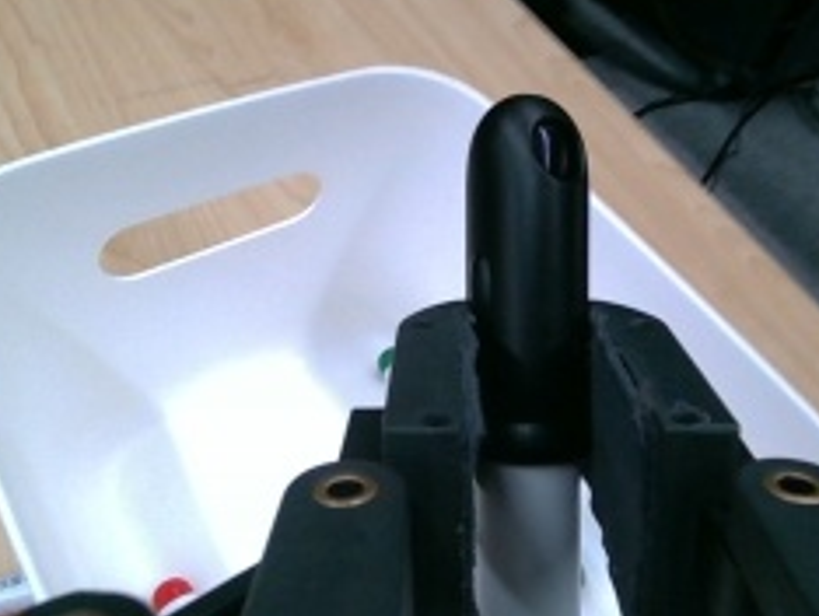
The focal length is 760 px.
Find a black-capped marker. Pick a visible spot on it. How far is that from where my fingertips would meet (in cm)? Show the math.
Where the fingertips would meet: pixel (524, 356), depth ≈ 11.2 cm
Black-capped marker: pixel (526, 243), depth ≈ 9.7 cm
Forward = object depth - fingertip depth = 9.7 - 11.2 = -1.5 cm
Right of the fingertips ≈ -0.1 cm
Down from the fingertips ≈ -1.5 cm
Distance = √(forward² + right² + down²) = √((-1.5)² + (-0.1)² + (-1.5)²) = 2.1 cm
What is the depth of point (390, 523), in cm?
6.3
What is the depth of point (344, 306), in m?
0.35
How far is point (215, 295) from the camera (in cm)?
29.8
